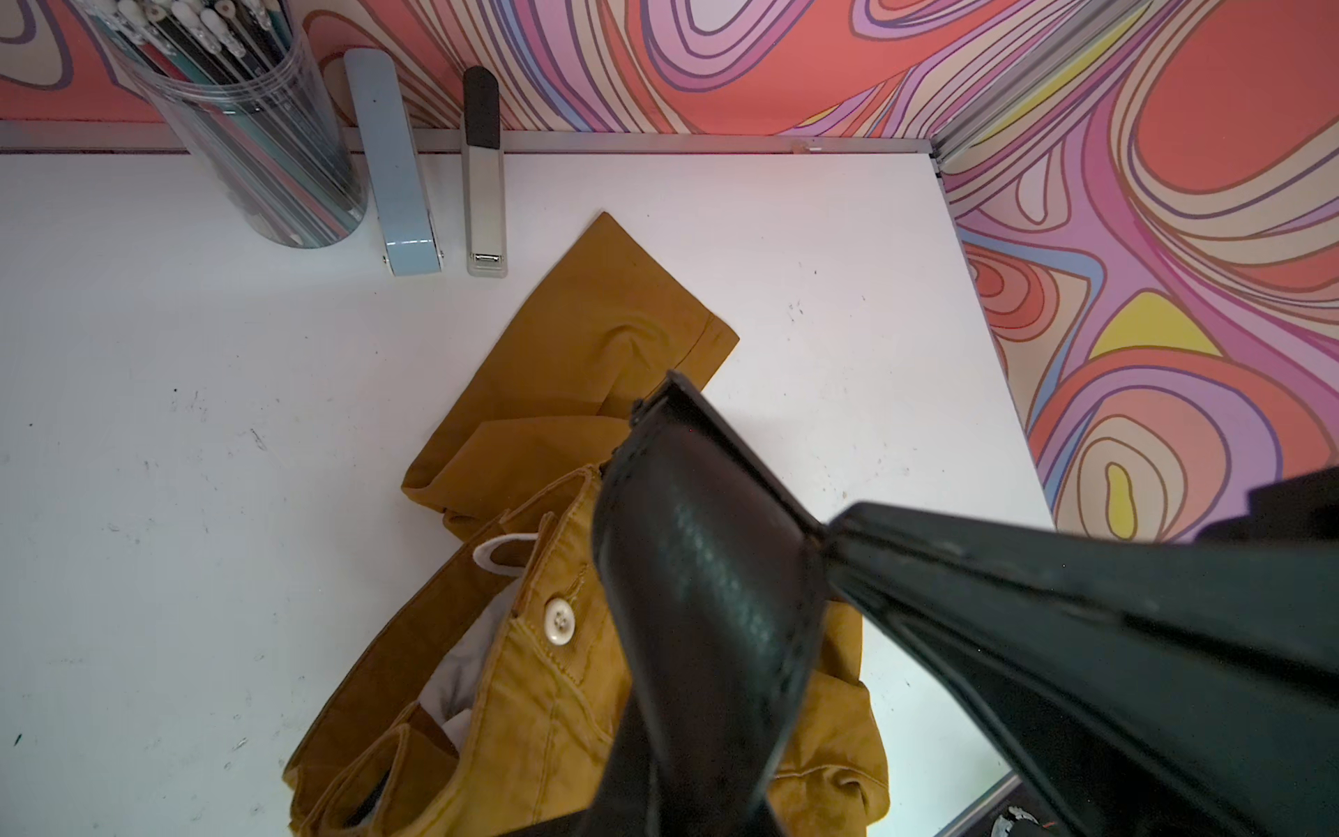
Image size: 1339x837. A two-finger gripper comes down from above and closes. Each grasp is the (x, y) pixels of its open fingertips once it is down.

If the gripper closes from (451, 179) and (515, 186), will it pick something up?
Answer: Yes

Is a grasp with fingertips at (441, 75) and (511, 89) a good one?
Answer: No

